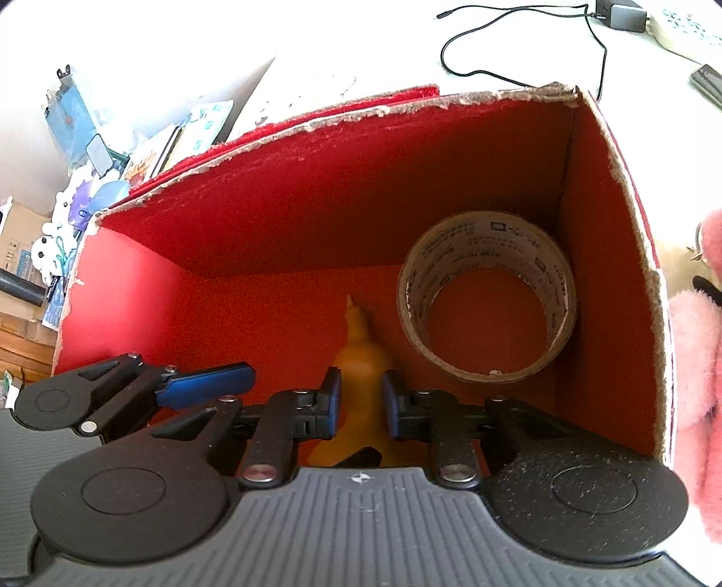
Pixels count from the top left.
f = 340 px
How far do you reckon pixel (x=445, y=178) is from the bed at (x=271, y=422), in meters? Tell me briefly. I don't see any bed in this image.
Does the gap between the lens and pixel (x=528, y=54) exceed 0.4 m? No
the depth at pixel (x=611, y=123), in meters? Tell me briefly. The range from the camera to pixel (x=611, y=123) is 0.197 m.
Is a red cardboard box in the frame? Yes
